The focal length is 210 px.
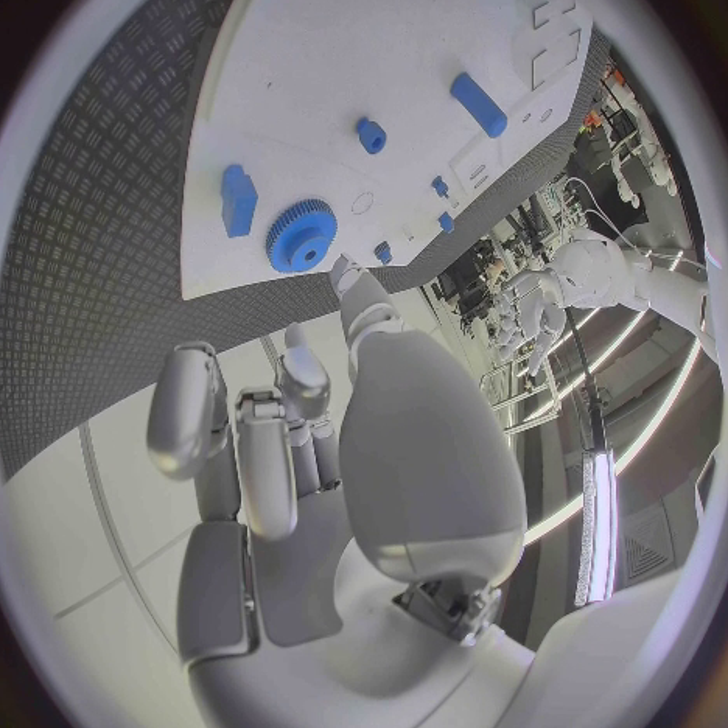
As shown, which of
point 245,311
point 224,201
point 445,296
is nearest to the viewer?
point 224,201

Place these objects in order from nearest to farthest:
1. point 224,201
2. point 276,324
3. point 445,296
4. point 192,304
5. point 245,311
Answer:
point 224,201, point 192,304, point 245,311, point 276,324, point 445,296

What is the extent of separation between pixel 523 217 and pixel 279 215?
913mm

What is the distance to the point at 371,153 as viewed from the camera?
0.09 meters

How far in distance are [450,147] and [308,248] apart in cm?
15.9

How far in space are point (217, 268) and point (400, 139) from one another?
0.509 ft

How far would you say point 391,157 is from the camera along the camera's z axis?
0.13 metres

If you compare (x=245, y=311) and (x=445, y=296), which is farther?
(x=445, y=296)

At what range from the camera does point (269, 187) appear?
102mm

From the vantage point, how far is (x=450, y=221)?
0.938 feet

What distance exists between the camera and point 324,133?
9.0cm

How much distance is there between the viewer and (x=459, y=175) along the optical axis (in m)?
0.19

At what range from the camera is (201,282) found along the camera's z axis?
12.5cm

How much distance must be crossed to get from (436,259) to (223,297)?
503 mm

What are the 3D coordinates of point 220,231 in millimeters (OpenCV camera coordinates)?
(-90, -68, 104)

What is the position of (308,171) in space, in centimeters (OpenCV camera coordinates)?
(-3.4, -9.8, 10.9)

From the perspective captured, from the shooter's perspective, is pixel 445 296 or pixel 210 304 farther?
pixel 445 296

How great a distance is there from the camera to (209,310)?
160 millimetres

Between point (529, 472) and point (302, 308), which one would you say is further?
point (529, 472)

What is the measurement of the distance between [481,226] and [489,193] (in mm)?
175

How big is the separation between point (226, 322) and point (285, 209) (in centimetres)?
12.7

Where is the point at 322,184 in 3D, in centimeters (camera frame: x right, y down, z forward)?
(-2.8, -10.1, 12.5)

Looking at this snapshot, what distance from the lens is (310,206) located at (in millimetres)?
128
